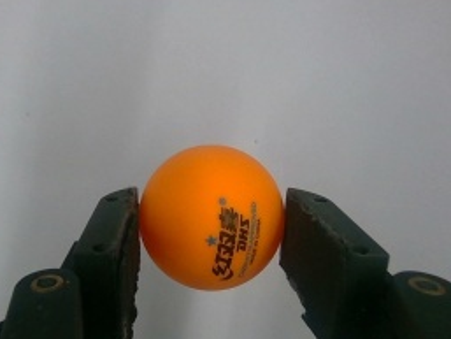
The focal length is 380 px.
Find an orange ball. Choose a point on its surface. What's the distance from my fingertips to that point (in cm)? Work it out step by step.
Where the fingertips would meet: at (211, 220), depth ≈ 11.4 cm
Orange ball: at (211, 216), depth ≈ 7.7 cm
Forward = object depth − fingertip depth = 7.7 − 11.4 = -3.7 cm
Right of the fingertips ≈ -0.3 cm
Down from the fingertips ≈ -0.3 cm
Distance = √(forward² + right² + down²) = √((-3.7)² + (-0.3)² + (-0.3)²) = 3.7 cm
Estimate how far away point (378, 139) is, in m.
0.192
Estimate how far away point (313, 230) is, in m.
0.082
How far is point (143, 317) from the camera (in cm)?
19.8
